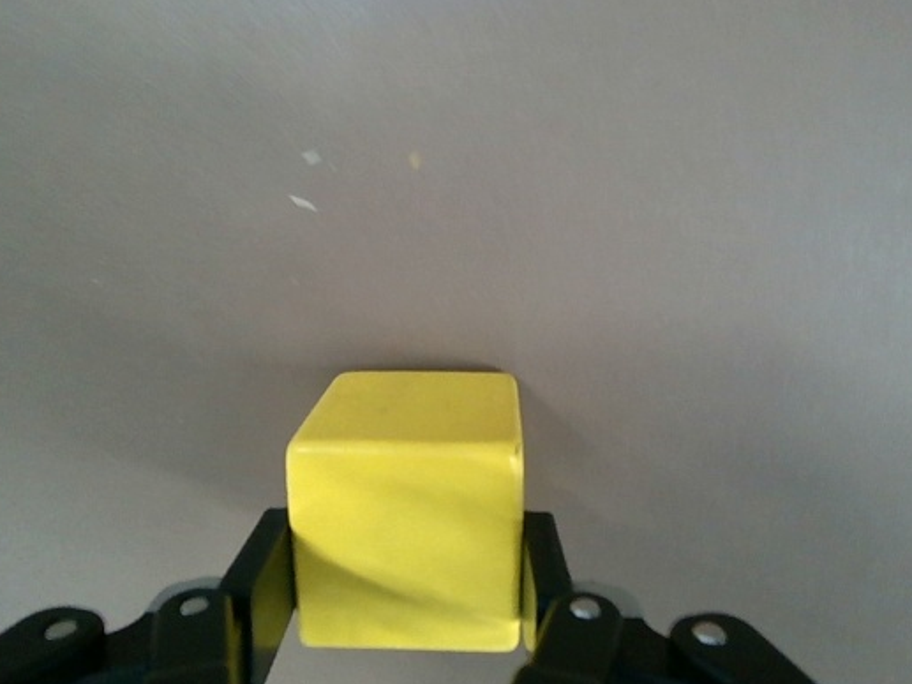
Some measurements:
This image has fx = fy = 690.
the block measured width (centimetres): 5
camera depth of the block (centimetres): 14
